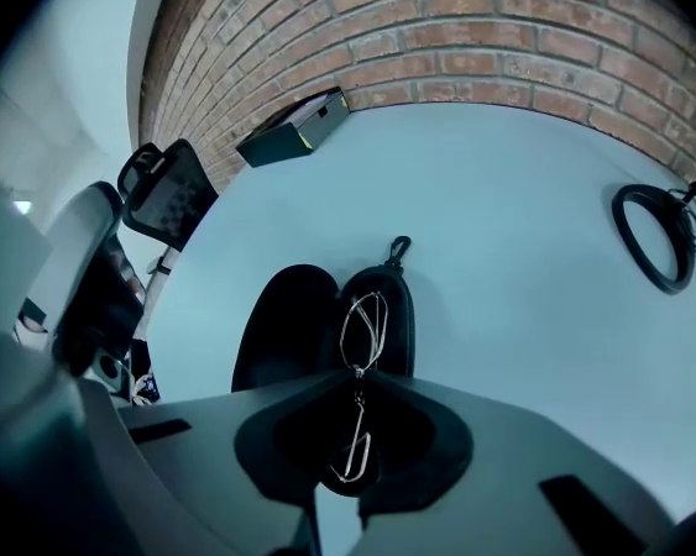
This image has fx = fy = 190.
For my depth test, please say which of the spot at (518, 342) and the spot at (310, 125) is the farther object. Use a full sentence. Comparing the spot at (310, 125) and the spot at (518, 342), the more distant object is the spot at (310, 125).
Depth estimate for the spot at (289, 206), please. Use a full sentence. In this image, the depth of the spot at (289, 206) is roughly 0.296 m.
How far would I have to move to get from the spot at (289, 206) to the spot at (193, 310) in a straight line? Use a full sentence. The straight-line distance between the spot at (289, 206) and the spot at (193, 310) is 0.266 m.
Out of the spot at (193, 310) and the spot at (498, 135), which is closer in? Use a full sentence. Out of the spot at (193, 310) and the spot at (498, 135), closest to the camera is the spot at (498, 135).
